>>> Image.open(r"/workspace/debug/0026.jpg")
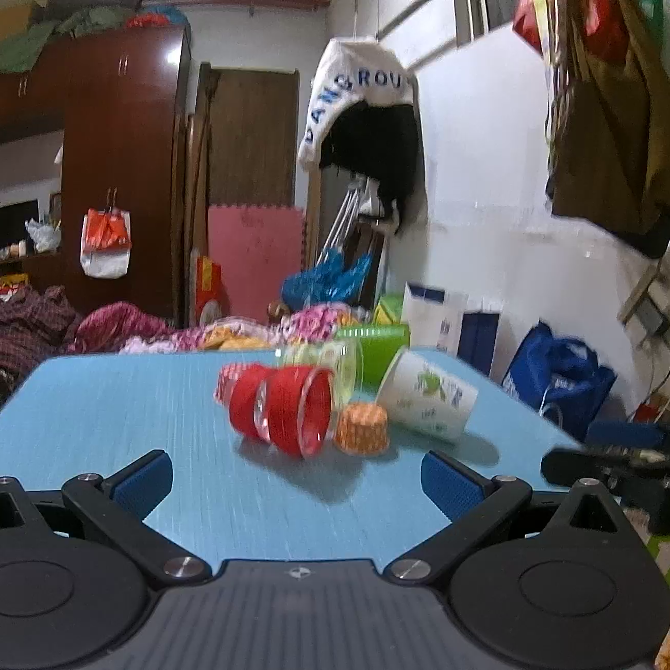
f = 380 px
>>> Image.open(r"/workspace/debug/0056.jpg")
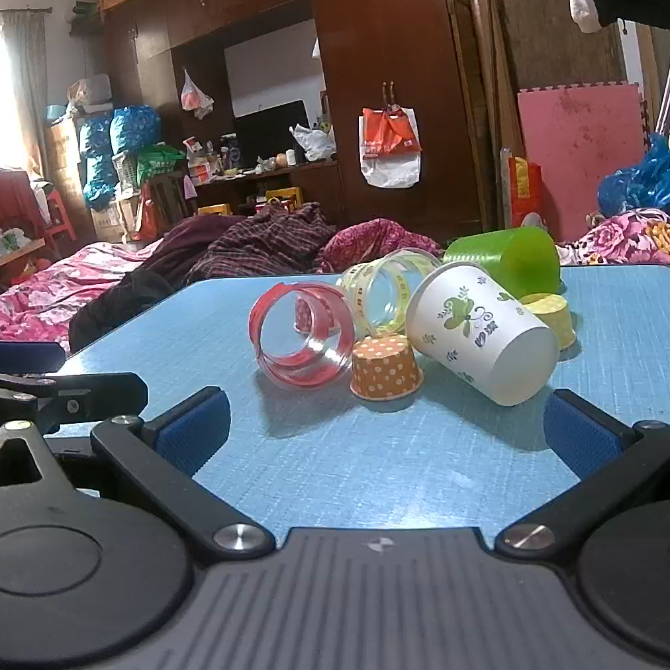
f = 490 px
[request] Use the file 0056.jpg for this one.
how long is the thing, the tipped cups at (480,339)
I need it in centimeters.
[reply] 9.3
